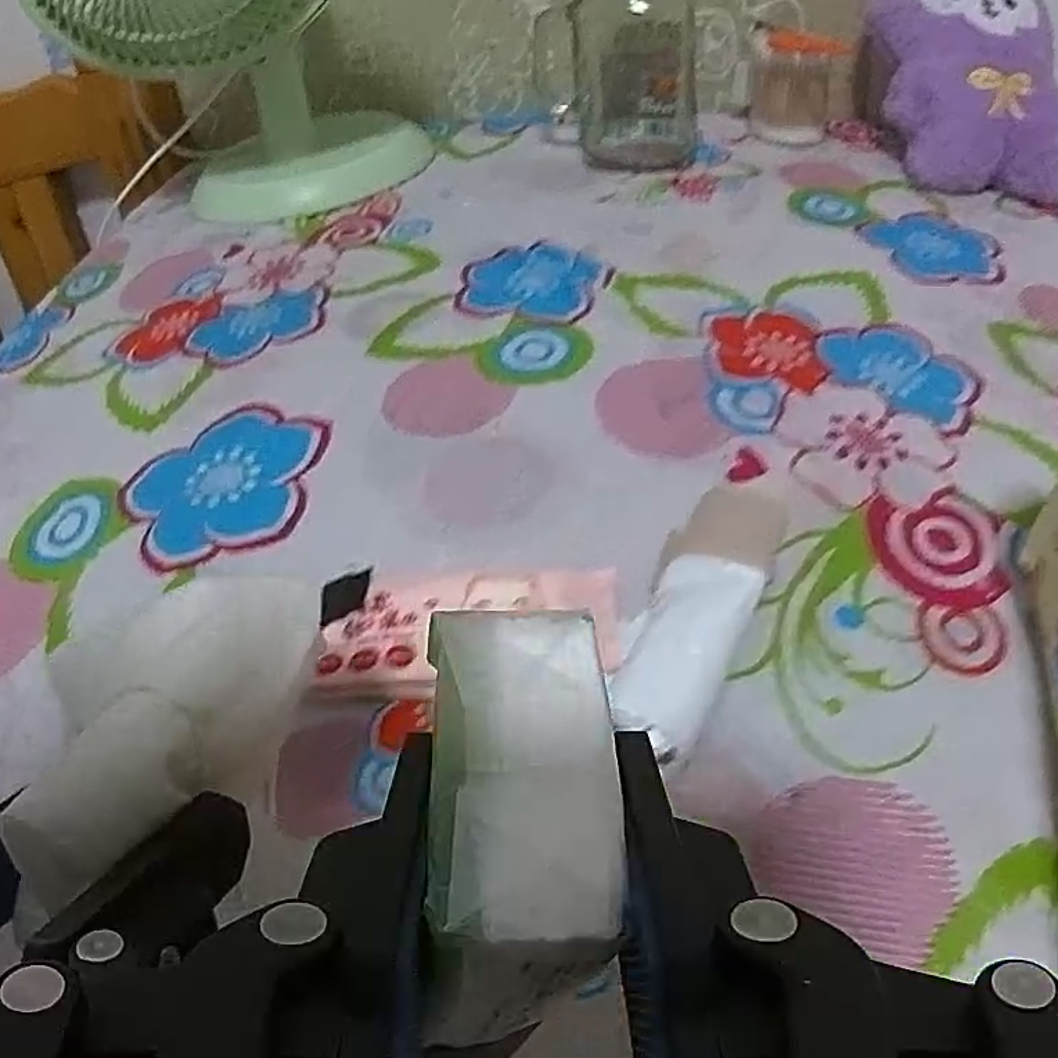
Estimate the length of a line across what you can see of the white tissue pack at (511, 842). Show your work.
Physical span ≈ 2.2 cm
Endpoints: (428, 841), (623, 845)
Apparent span = √((623 − 428)² + (845 − 841)²) = 195 px
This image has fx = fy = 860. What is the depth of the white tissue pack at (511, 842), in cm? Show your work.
Distance from the camera = focal length × physical span ÷ apparent span = 860 × 2.2 ÷ 195 = 9.7 cm
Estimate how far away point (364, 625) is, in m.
0.244
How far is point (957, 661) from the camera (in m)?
0.223
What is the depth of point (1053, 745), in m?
0.199
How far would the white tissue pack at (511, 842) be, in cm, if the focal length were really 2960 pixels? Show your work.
Distance from the camera = focal length × physical span ÷ apparent span = 2960 × 2.2 ÷ 195 = 33.4 cm
